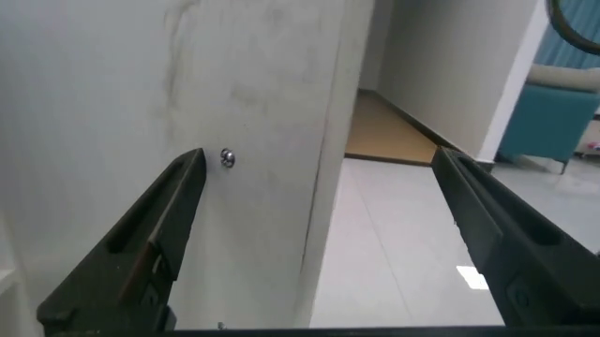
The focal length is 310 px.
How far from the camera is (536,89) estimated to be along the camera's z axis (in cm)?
180.4

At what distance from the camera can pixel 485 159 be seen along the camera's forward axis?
5.828ft

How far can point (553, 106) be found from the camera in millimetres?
1786

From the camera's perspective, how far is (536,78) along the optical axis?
5.851 ft
